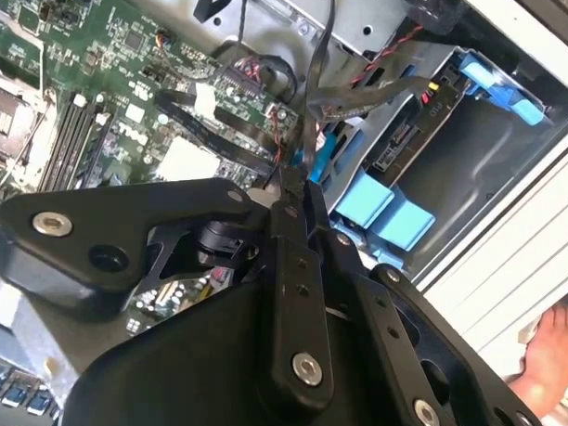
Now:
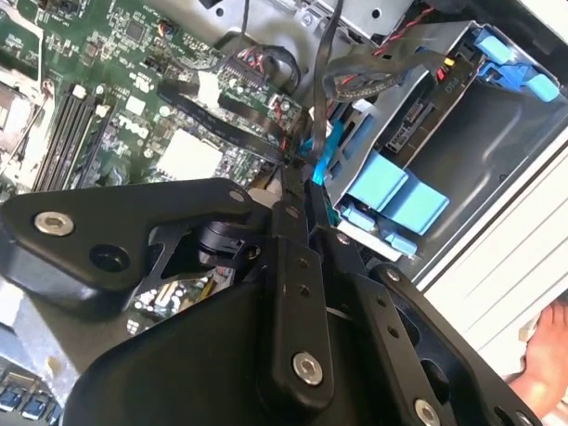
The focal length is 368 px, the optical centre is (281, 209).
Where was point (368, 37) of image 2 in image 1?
[360, 53]
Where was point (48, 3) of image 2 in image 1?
[49, 14]
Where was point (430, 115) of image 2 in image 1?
[415, 137]
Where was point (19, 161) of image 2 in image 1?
[24, 165]
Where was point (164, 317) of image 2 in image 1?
[165, 317]
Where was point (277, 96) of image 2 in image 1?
[273, 105]
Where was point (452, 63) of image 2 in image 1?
[436, 87]
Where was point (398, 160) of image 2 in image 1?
[385, 178]
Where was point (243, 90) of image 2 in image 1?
[240, 99]
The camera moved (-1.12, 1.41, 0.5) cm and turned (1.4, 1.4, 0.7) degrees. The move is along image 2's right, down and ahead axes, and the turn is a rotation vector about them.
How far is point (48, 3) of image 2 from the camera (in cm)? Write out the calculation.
Same point in image 1: (49, 14)
Lens distortion: small
Without the rotation = (49, 14) rotated by (-1.4, -1.4, -0.7) degrees = (37, 25)
Shift in y = 25 - 3 = 22 px
Pixels from centre = 25 - 209 = -184 px
Depth = (focal length * move down - pixels from centre * move ahead) / shift = (368 * 1.41 - (-184) * 0.5) / 22 = (518.88 - (-92)) / 22 = 610.88 / 22 = 27.8 cm
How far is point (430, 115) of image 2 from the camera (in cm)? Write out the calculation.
Same point in image 1: (415, 137)
Lens distortion: small
Without the rotation = (415, 137) rotated by (-1.4, -1.4, -0.7) degrees = (404, 145)
Shift in y = 145 - 115 = 30 px
Pixels from centre = 145 - 209 = -64 px
Depth = (focal length * move down - pixels from centre * move ahead) / shift = (368 * 1.41 - (-64) * 0.5) / 30 = (518.88 - (-32)) / 30 = 550.88 / 30 = 18.4 cm
